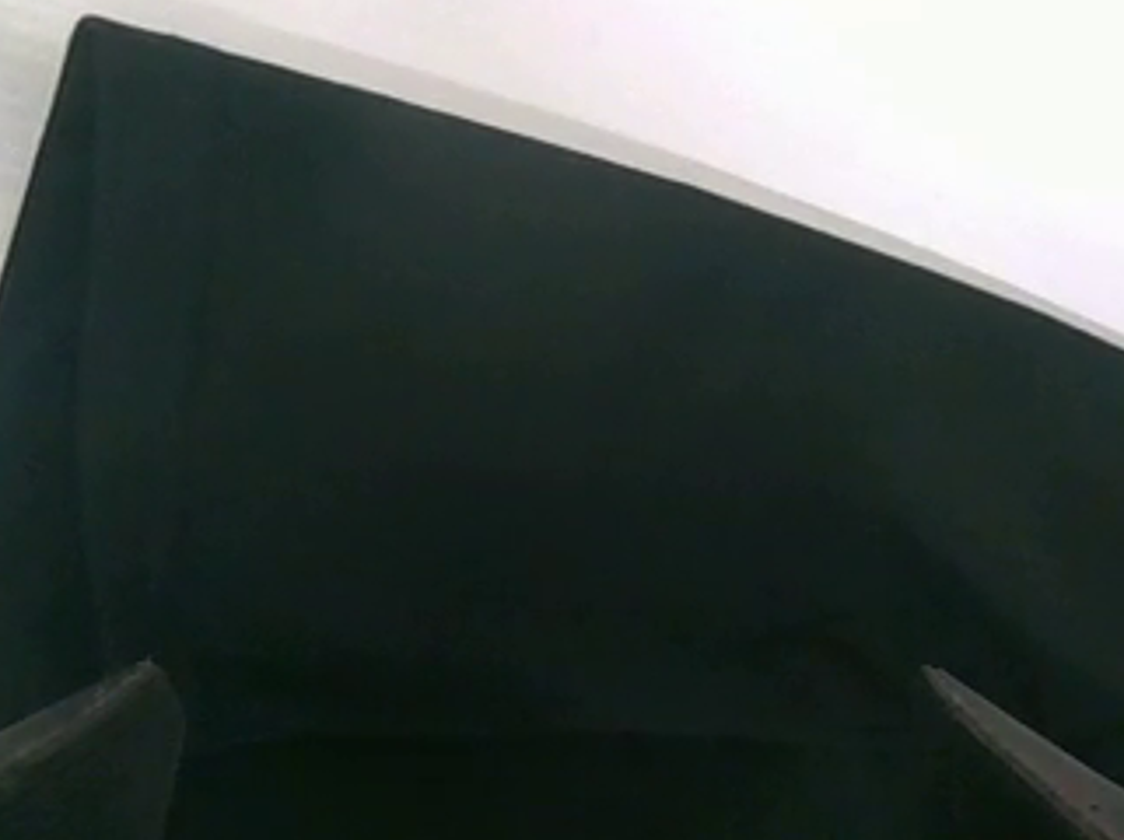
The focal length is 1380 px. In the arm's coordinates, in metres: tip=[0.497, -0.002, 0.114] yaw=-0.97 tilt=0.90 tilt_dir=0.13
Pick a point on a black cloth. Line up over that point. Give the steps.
Black cloth: at (621, 421)
Where the gripper would land: (270, 578)
Gap right in the image ≈ 0.066 m
Gap up in the image ≈ 0.026 m
Image right, in the arm's axes = (cos(yaw), sin(yaw)) = (cos(-0.97), sin(-0.97)) = (0.565, -0.825)
Image up, in the arm's axes = (-sin(yaw), cos(yaw)) = (0.825, 0.565)
Move = gap right × image right + gap up × image up = 0.066 × (0.565, -0.825) + 0.026 × (0.825, 0.565) = (0.059, -0.040) m
Goal = tip + move = (0.497, -0.002) + (0.059, -0.040) = (0.556, -0.042) m
Length of the move = √(0.059² + (-0.040)²) = 0.071 m
Lined up already (within 0.02 m)? 0.071 ≥ 0.02, so no
